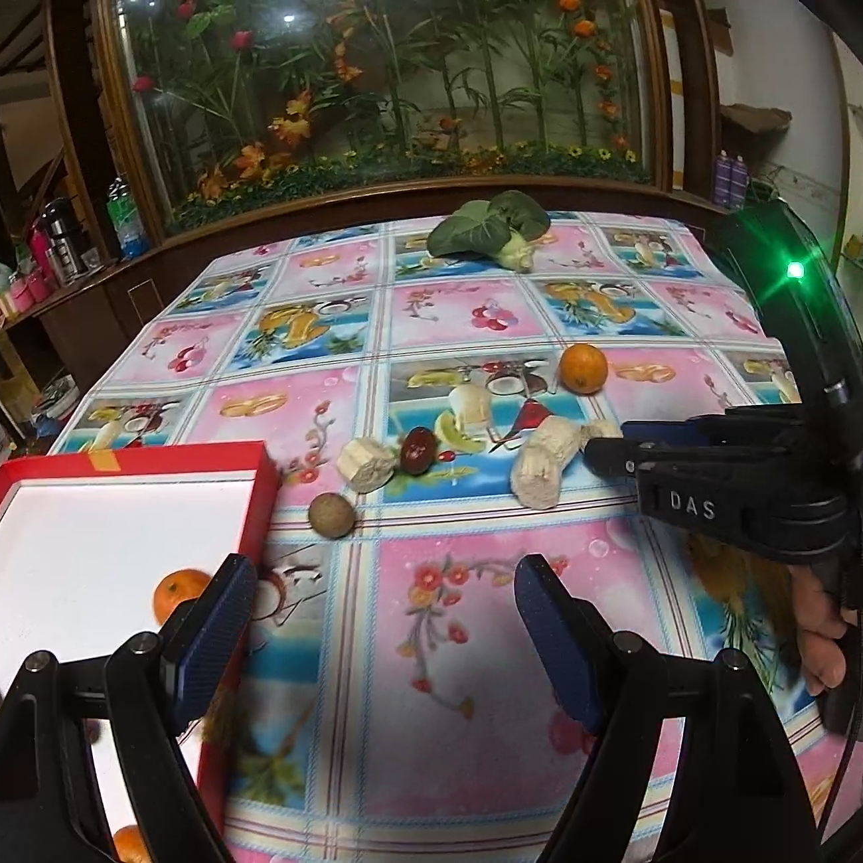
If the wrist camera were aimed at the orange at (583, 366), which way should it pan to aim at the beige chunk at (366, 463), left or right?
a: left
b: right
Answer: a
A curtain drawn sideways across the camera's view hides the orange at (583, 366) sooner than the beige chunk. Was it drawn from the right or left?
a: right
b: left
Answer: a
